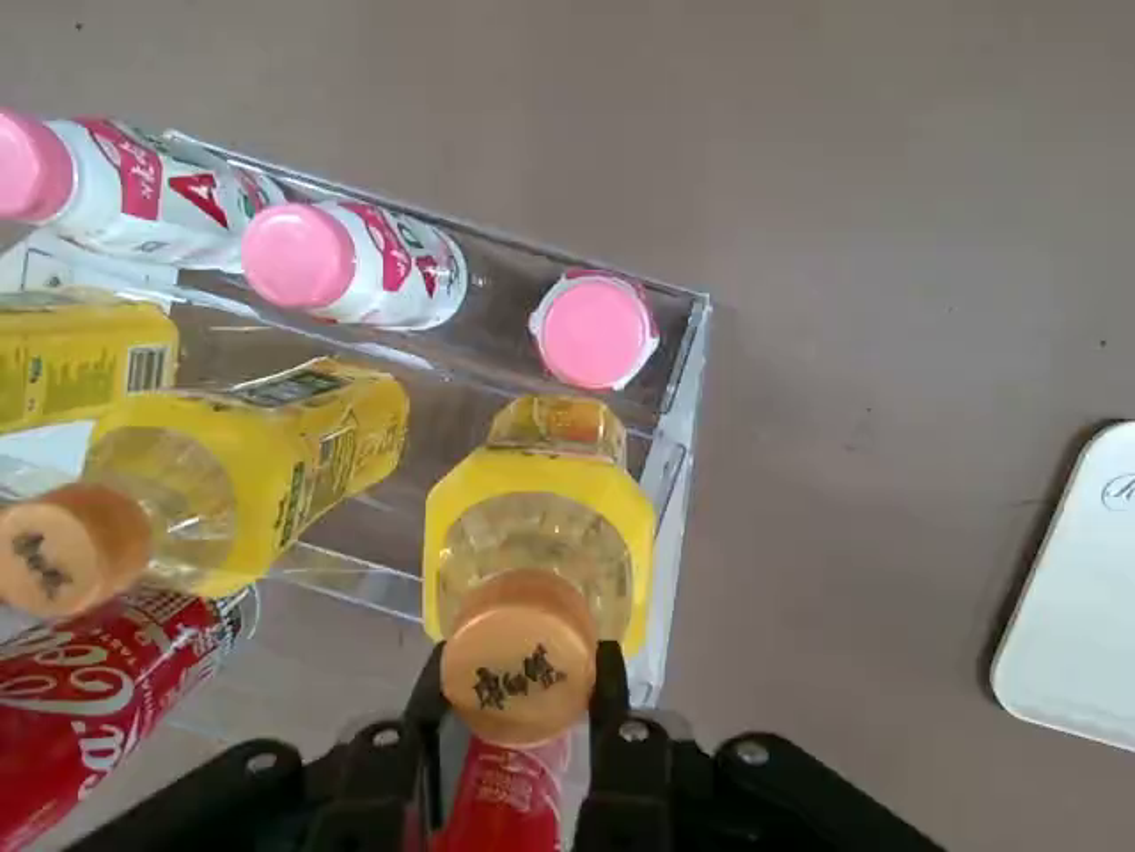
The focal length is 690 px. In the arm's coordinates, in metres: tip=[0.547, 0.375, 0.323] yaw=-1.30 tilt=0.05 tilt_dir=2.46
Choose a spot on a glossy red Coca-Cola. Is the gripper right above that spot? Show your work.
Glossy red Coca-Cola: pixel (89, 682)
Spot straight below the gripper: (532, 669)
Error right in the picture ≈ -0.137 m
Error up in the picture ≈ -0.027 m
Picture right, in the arm's axes = (cos(yaw), sin(yaw)) = (cos(-1.30), sin(-1.30)) = (0.267, -0.964)
Picture up, in the arm's axes = (-sin(yaw), cos(yaw)) = (0.964, 0.267)
Move = error right · picture right + error up · picture up = -0.137 · (0.267, -0.964) + (-0.027) · (0.964, 0.267) = (-0.063, 0.125) m
New position = tip + move = (0.547, 0.375) + (-0.063, 0.125) = (0.484, 0.500) m
Distance to move = √((-0.063)² + 0.125²) = 0.140 m
Lined up (within 0.02 m)? 0.140 ≥ 0.02, so no
